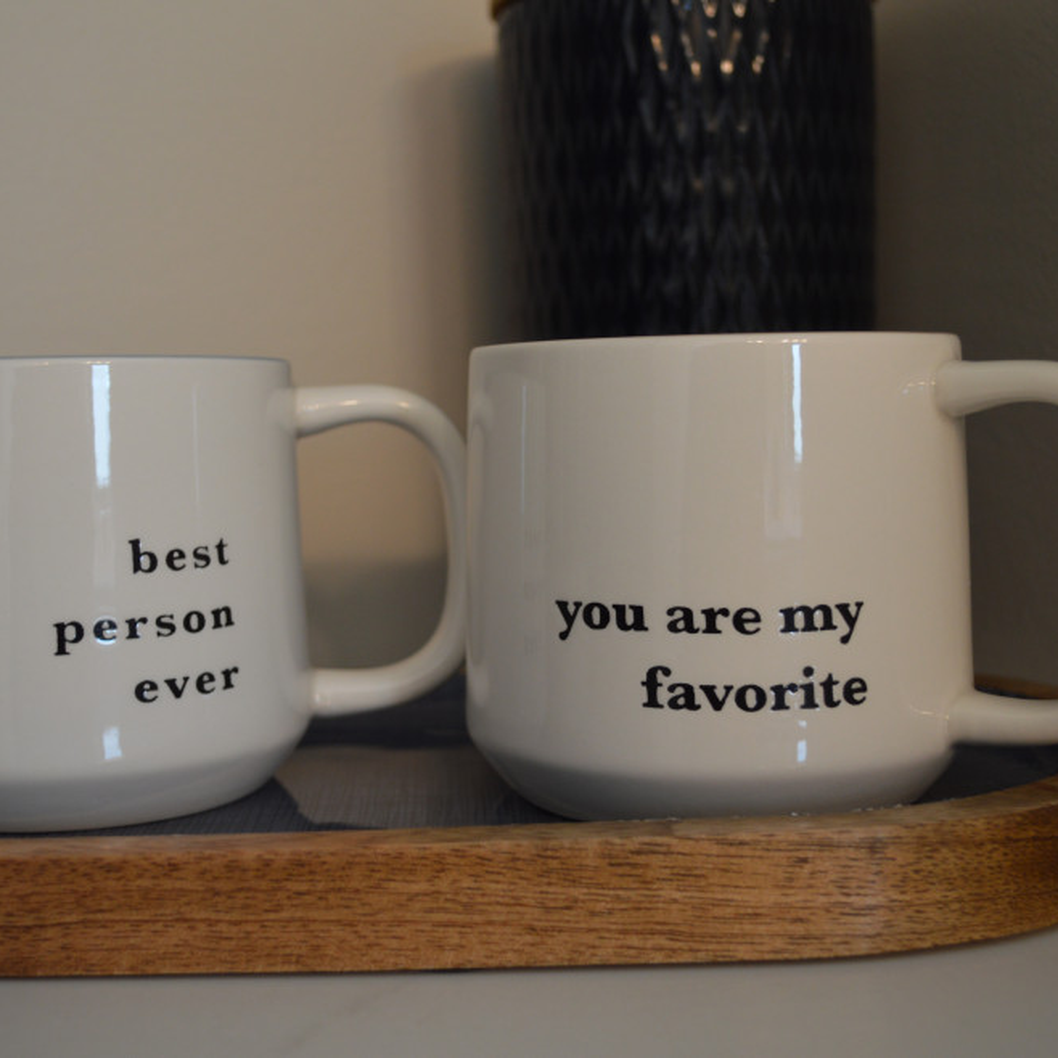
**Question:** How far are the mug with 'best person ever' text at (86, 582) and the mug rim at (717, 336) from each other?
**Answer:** 0.130 m

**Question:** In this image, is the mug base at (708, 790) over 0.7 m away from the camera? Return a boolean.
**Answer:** False

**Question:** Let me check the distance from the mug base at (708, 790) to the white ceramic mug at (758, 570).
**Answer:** 0.042 m

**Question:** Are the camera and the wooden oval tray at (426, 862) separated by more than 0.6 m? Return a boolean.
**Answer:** False

